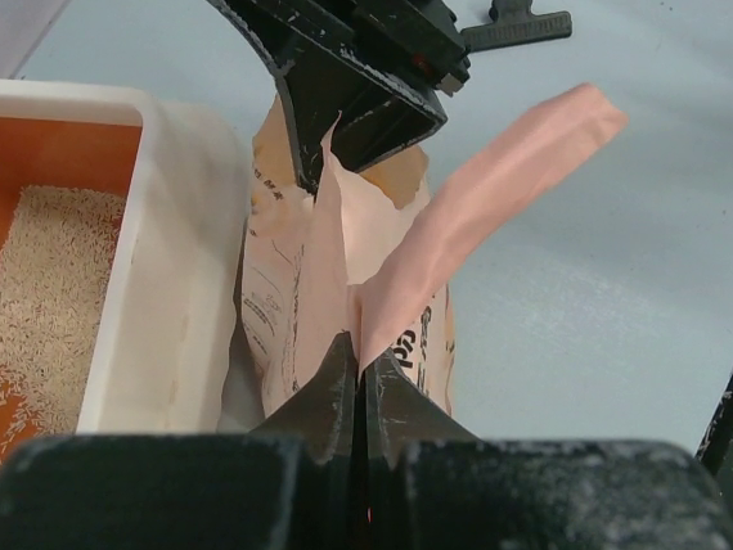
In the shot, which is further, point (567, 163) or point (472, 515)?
point (567, 163)

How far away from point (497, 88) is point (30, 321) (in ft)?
1.517

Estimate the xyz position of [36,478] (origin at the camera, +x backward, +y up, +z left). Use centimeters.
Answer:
(-3.3, -1.3, 2.2)

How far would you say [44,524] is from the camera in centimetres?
3.1

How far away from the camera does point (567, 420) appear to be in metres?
0.388

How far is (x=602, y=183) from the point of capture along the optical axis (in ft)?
1.400

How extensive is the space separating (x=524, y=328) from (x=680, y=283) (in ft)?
0.434

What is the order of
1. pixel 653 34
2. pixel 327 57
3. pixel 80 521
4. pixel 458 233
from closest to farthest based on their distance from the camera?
pixel 80 521
pixel 458 233
pixel 327 57
pixel 653 34

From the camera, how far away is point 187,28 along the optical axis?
0.495 m

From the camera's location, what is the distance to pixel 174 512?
3.1cm

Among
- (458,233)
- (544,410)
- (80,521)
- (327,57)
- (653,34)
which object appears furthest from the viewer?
(653,34)

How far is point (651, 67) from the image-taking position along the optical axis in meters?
0.445

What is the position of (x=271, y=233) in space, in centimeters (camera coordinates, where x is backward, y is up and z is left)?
(-24.8, 2.1, 4.7)

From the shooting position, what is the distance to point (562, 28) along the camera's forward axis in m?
0.454

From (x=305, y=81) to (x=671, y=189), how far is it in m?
0.367

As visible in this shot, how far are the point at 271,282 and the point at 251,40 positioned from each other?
0.130 m

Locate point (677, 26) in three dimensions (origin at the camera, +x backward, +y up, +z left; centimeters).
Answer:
(-45.1, 22.5, -28.1)

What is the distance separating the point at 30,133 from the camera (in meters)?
0.373

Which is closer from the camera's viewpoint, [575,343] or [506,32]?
[575,343]

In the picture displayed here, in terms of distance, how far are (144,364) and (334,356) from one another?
20.0 cm

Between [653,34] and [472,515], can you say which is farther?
[653,34]

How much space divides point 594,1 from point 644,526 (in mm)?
545

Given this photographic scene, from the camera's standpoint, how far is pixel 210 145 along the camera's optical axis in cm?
33.9
